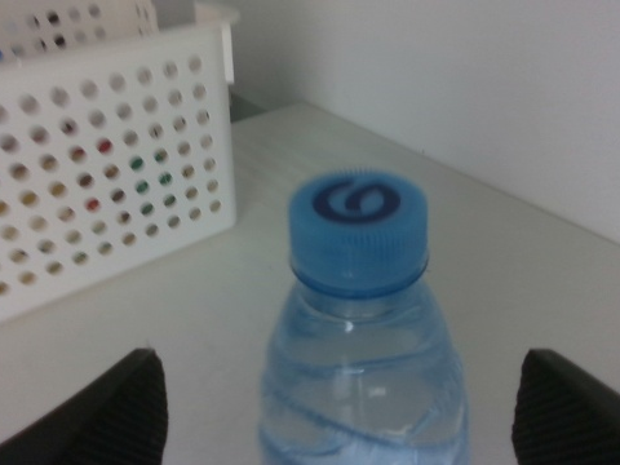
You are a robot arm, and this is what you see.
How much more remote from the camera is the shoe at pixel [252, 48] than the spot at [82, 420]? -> Not found
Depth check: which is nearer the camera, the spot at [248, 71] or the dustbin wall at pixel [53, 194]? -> The dustbin wall at pixel [53, 194]
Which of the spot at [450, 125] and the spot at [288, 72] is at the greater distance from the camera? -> The spot at [288, 72]
